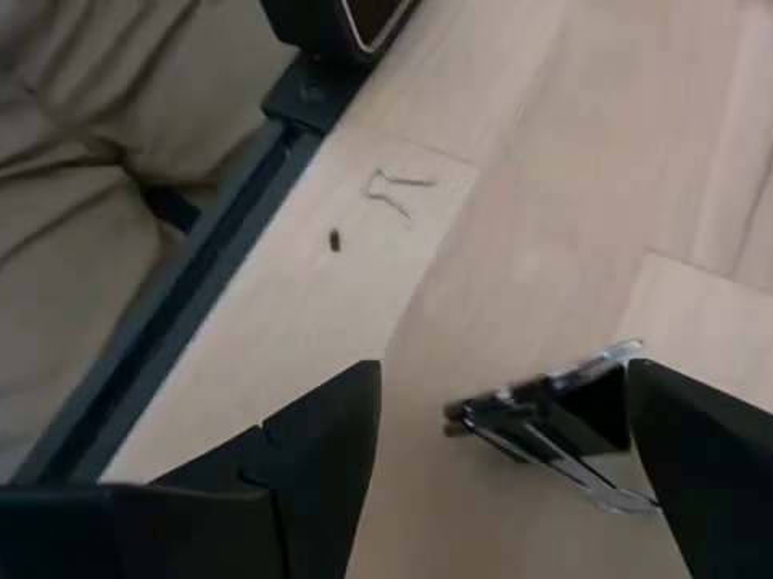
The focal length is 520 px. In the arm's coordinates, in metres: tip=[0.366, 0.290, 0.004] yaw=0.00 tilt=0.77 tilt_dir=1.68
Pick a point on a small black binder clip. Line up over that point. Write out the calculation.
Small black binder clip: pixel (554, 422)
Going straight down, the gripper lands at: (503, 382)
Error right in the picture ≈ 0.010 m
Error up in the picture ≈ -0.009 m
Picture right, in the arm's axes = (cos(yaw), sin(yaw)) = (cos(0.00), sin(0.00)) = (1.000, 0.000)
Picture up, in the arm's axes = (-sin(yaw), cos(yaw)) = (0.000, 1.000)
Move = error right × picture right + error up × picture up = 0.010 × (1.000, 0.000) + (-0.009) × (0.000, 1.000) = (0.010, -0.009) m
New position = tip + move = (0.366, 0.290) + (0.010, -0.009) = (0.376, 0.281) m
Distance to move = √(0.010² + (-0.009)²) = 0.013 m
Lined up before the move (within 0.02 m)? 0.013 < 0.02, so yes
